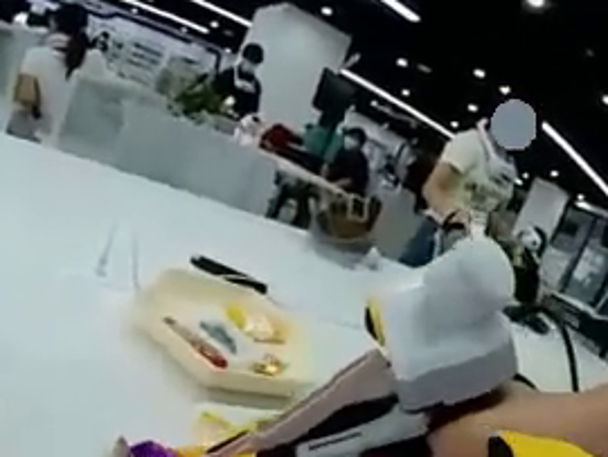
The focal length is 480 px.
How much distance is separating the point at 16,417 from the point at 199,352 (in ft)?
0.59

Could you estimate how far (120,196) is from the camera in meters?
0.78

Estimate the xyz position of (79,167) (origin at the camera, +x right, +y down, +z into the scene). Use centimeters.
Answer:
(-43.2, -12.0, 84.9)

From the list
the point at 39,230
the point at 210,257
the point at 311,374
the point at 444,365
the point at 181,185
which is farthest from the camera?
the point at 181,185

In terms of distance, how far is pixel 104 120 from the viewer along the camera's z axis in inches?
43.25

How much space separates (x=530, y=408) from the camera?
0.19 m

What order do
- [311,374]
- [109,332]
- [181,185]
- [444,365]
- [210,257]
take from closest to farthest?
[444,365]
[109,332]
[311,374]
[210,257]
[181,185]

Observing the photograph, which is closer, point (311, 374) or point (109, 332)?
point (109, 332)

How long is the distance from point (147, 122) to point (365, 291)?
0.72m

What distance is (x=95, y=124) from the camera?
3.554ft

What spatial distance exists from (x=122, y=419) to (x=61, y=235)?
12.74 inches

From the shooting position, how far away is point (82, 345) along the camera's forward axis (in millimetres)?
366

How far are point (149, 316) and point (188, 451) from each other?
0.19 metres

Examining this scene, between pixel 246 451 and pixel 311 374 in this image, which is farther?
pixel 311 374

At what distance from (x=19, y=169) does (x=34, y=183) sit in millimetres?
62

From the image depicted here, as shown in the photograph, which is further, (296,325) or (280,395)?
(296,325)

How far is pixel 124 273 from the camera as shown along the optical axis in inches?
20.58

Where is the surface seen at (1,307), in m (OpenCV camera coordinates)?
(-0.265, 0.072, 0.356)

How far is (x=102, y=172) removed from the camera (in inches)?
34.70

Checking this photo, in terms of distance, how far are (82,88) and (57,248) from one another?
0.69m

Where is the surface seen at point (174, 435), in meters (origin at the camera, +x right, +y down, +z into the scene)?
(-0.090, 0.153, 0.317)

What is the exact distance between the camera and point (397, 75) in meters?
5.10

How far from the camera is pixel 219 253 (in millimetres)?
709
